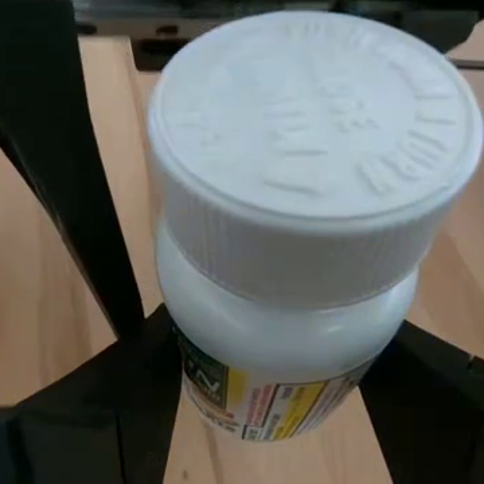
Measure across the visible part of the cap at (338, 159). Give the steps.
Actual size ≈ 3.9 cm
Opposite edges: (155, 159), (479, 159)
Apparent size = 479 − 155 = 324 px
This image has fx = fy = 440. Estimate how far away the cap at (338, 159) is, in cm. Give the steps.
Depth = focal length × actual size / apparent size = 440 × 3.9 / 324 = 5.3 cm
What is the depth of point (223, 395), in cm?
8.2
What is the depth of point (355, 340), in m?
0.067
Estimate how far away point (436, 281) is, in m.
0.261
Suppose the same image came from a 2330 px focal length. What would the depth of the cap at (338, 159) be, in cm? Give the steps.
Depth = focal length × actual size / apparent size = 2330 × 3.9 / 324 = 28.0 cm
